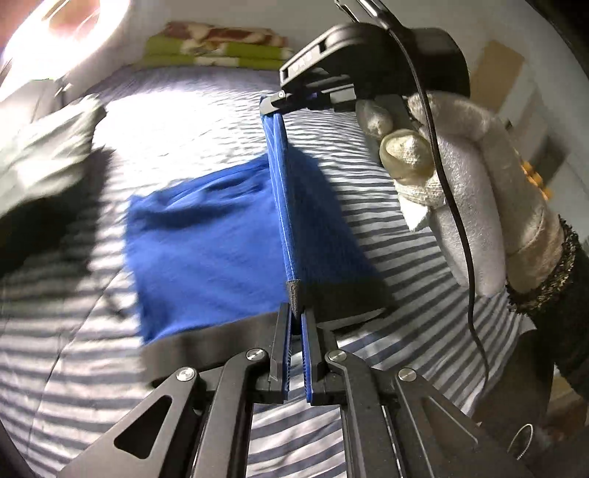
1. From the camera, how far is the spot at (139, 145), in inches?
roughly 12.7in
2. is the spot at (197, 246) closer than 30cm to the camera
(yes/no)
yes
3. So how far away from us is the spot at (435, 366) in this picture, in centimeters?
roughly 22.0cm
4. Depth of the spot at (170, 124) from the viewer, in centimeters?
roughly 38.8cm
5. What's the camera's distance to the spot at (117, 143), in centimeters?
roughly 31.1cm
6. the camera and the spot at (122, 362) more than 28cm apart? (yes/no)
no
